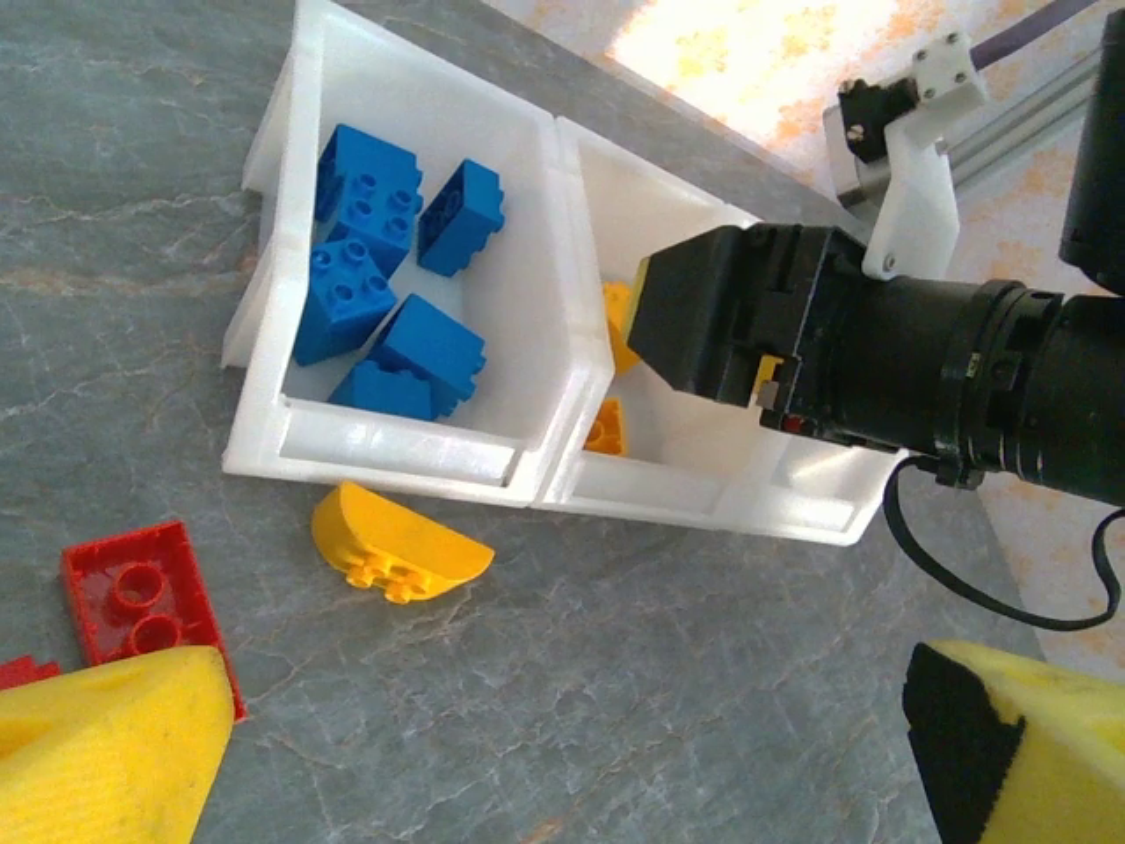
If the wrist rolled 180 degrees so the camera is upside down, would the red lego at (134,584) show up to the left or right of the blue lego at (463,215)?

right

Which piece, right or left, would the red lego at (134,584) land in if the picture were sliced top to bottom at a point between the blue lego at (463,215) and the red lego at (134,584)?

left

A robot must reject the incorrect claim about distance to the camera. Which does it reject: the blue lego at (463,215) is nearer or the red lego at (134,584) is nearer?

the blue lego is nearer

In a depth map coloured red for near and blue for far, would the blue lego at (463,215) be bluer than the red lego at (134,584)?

yes

